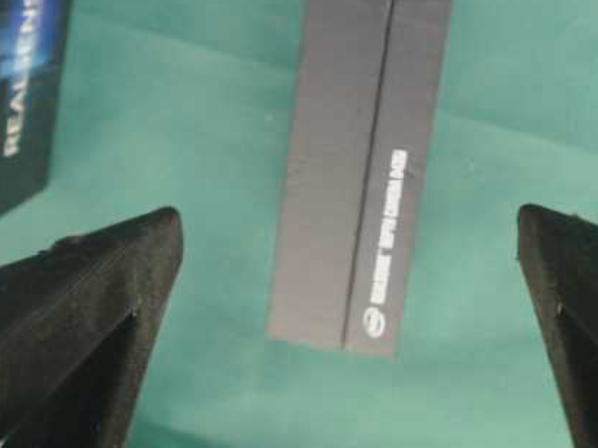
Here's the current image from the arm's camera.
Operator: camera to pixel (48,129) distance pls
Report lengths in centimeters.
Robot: 44.5 centimeters
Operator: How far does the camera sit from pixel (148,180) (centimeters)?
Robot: 45.3 centimeters
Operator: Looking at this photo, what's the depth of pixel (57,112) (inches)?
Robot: 17.7 inches
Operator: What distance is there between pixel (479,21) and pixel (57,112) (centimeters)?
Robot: 20.0 centimeters
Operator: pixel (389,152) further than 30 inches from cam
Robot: no
